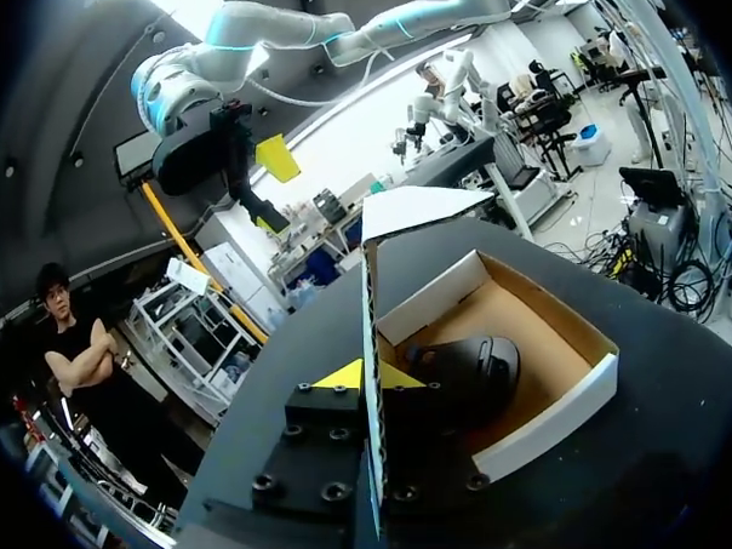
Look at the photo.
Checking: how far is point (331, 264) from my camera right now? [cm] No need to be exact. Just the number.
468
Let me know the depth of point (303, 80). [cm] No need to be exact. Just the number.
354
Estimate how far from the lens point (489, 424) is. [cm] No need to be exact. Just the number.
13
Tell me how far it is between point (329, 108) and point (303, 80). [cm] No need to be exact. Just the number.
76
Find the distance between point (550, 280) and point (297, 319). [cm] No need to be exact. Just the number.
66
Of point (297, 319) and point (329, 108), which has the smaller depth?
point (297, 319)
